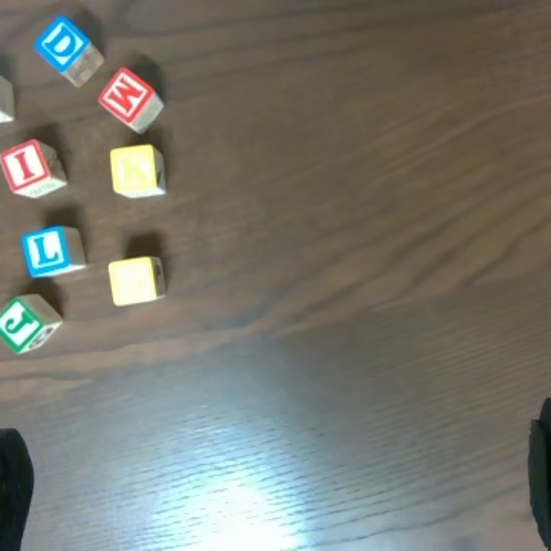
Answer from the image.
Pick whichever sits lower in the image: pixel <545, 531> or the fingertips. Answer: pixel <545, 531>
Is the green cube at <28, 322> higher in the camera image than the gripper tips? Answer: yes
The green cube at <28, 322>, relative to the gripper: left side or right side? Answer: left
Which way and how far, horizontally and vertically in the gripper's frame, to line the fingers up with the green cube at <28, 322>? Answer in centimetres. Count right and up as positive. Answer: (-17.0, -10.5)
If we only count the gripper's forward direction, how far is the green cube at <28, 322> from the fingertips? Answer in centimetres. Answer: 23.0
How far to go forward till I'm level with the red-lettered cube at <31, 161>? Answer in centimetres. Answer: 27.6
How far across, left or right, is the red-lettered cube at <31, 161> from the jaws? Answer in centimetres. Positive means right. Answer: -16.7
